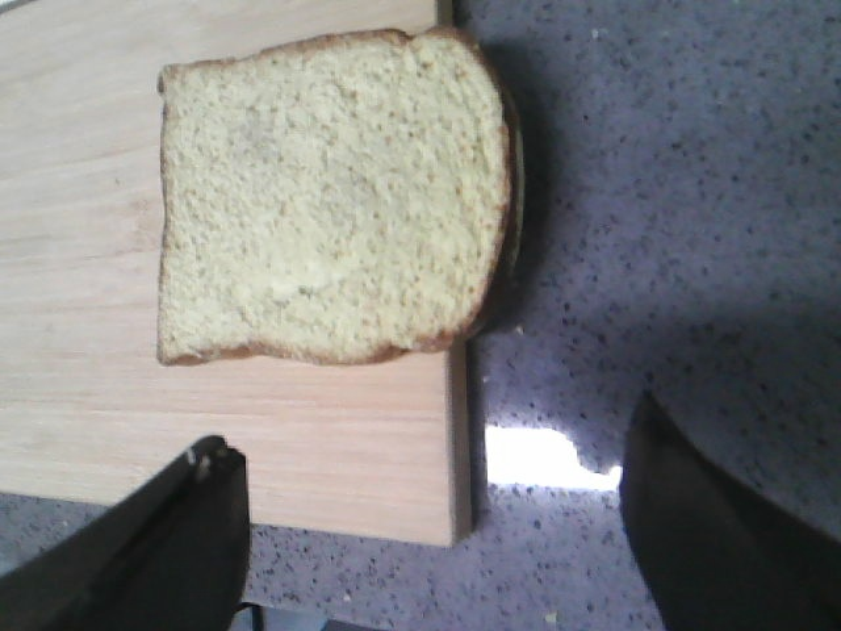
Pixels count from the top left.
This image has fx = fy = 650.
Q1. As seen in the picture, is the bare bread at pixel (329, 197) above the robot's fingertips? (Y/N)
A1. Y

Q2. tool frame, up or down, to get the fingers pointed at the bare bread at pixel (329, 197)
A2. up

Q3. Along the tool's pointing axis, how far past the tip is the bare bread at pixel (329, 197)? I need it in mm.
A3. 122 mm

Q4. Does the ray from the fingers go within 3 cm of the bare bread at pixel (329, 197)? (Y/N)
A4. N

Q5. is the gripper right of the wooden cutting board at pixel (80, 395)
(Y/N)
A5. Y

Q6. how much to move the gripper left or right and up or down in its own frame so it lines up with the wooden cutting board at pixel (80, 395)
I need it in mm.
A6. left by 156 mm / down by 73 mm

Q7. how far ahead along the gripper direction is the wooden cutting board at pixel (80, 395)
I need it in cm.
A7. 16.3 cm

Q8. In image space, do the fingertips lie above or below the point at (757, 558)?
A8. above

